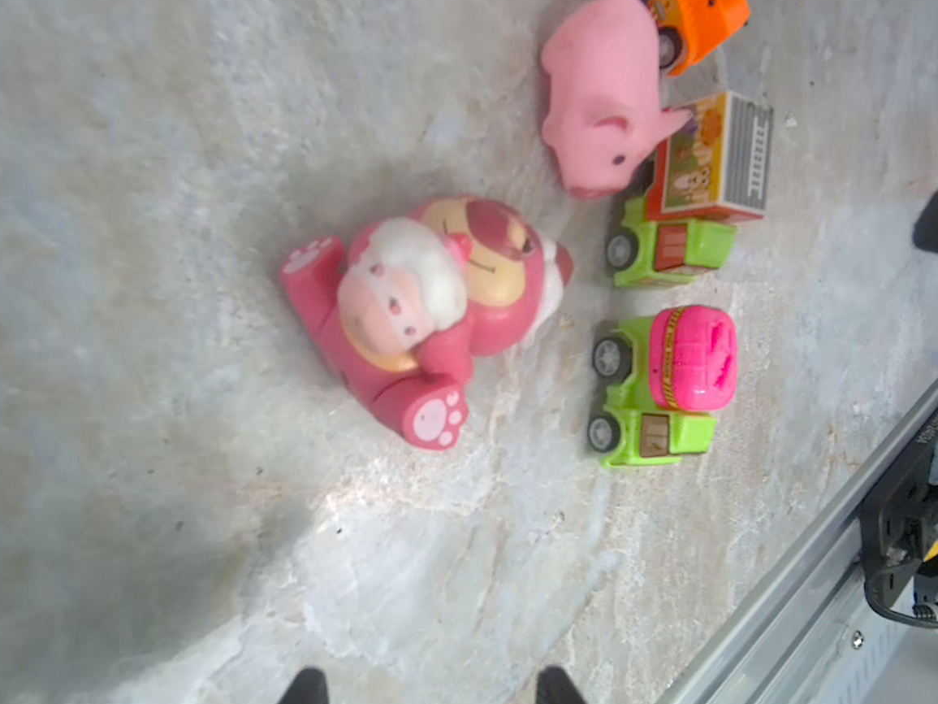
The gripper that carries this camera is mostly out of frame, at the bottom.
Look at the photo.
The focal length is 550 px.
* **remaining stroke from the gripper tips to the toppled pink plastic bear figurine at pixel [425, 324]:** 3.2 cm.
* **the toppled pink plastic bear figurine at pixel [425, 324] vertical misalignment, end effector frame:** 5.2 cm up.
